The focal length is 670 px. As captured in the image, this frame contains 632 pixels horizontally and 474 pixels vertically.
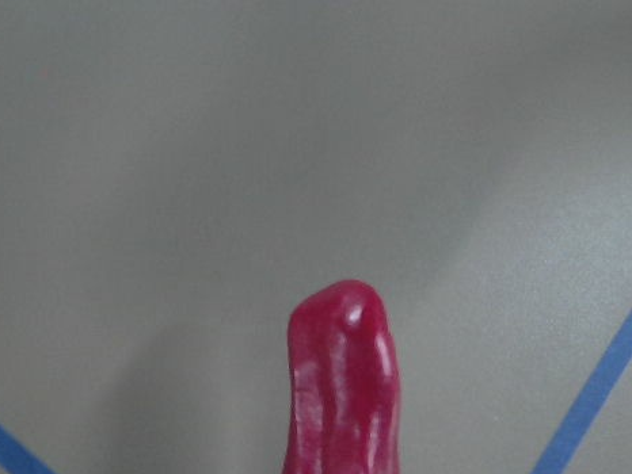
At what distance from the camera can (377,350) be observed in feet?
0.520

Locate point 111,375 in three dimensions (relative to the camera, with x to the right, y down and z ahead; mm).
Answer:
(-72, 49, 238)

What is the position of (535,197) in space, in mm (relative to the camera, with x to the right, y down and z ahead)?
(90, -17, 271)

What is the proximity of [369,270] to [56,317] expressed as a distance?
11.5 cm

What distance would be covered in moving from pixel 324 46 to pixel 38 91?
0.112 m

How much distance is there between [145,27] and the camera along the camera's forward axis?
0.864 ft

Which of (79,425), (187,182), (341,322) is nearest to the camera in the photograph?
(341,322)

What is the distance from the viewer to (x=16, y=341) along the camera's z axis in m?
0.235

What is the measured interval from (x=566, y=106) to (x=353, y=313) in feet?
0.567

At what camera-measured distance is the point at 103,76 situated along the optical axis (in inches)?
10.12

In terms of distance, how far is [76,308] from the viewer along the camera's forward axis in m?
0.240

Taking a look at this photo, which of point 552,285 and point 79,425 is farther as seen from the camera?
point 552,285

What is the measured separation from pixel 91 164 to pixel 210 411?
10.1 cm

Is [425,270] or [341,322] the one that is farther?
[425,270]

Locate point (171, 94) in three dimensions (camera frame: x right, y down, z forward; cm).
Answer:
(-5.6, -5.6, 26.0)

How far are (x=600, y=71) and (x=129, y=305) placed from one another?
21.9 centimetres

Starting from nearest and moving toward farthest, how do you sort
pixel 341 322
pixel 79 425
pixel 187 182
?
pixel 341 322 < pixel 79 425 < pixel 187 182

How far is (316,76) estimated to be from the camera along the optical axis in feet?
0.889

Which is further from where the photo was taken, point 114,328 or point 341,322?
point 114,328

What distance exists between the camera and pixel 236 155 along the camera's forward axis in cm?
26.0

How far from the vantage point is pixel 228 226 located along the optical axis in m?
0.254

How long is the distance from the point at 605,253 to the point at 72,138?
21.5cm

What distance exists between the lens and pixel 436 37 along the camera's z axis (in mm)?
280
